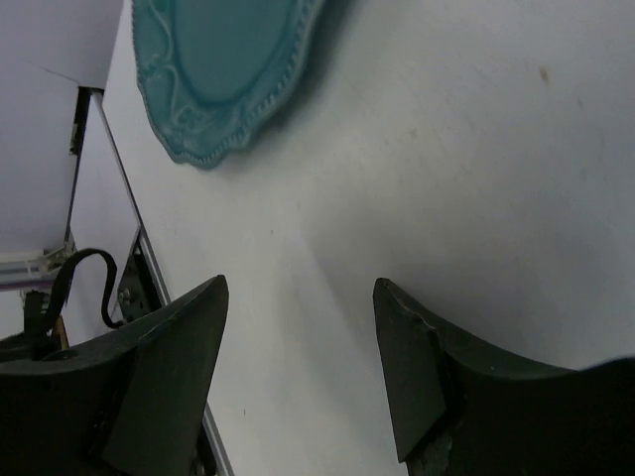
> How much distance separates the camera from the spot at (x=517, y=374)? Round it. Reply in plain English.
I'd say 6 cm.
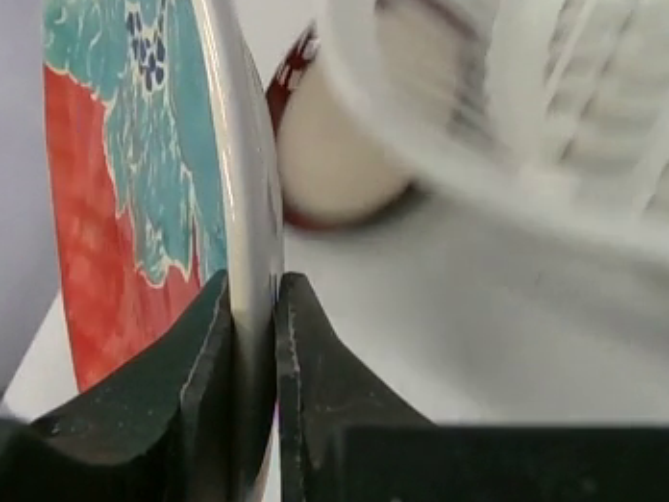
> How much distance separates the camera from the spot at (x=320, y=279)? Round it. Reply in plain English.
I'd say 53 cm.
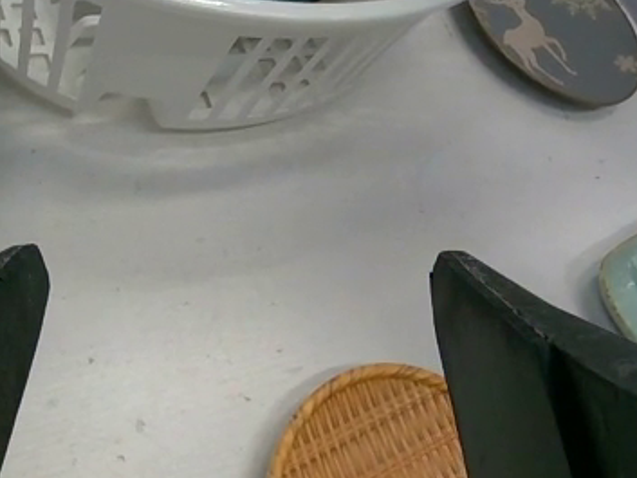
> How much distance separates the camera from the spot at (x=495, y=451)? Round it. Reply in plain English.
I'd say 11 cm.
